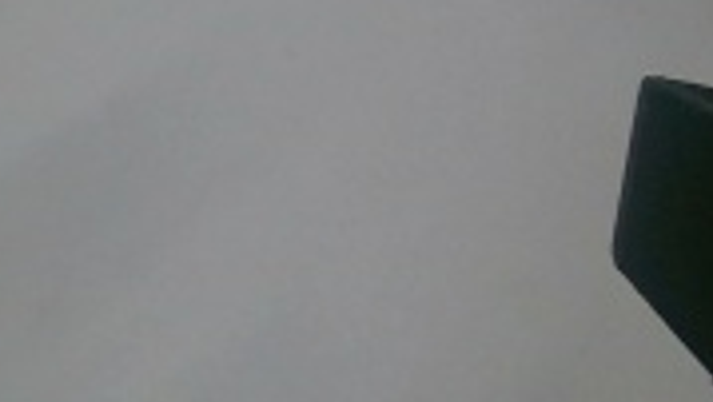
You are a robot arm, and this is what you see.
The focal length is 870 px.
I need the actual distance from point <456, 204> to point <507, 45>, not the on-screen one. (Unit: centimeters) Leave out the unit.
7

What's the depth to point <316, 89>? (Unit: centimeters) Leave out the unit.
26

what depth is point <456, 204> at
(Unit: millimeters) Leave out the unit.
260

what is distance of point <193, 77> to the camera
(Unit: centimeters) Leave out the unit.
25

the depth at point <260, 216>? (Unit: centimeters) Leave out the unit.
24

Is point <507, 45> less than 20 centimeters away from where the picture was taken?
no

